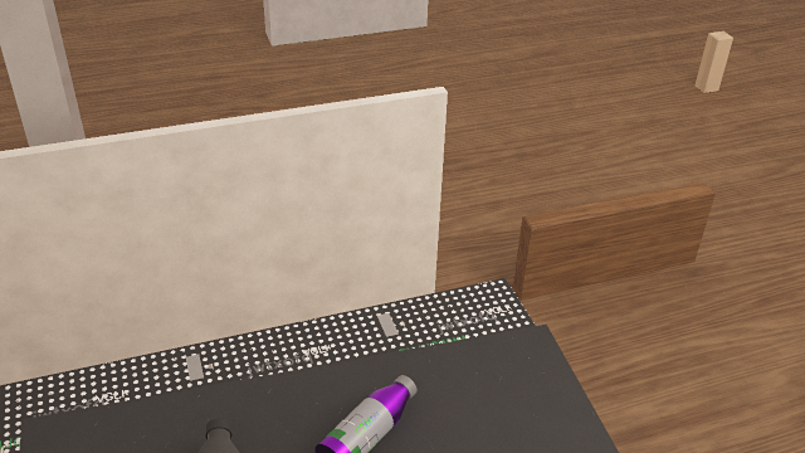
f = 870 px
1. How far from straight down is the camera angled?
52°
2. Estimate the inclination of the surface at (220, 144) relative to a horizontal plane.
90°
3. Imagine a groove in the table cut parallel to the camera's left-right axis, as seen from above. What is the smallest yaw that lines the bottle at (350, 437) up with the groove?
53°
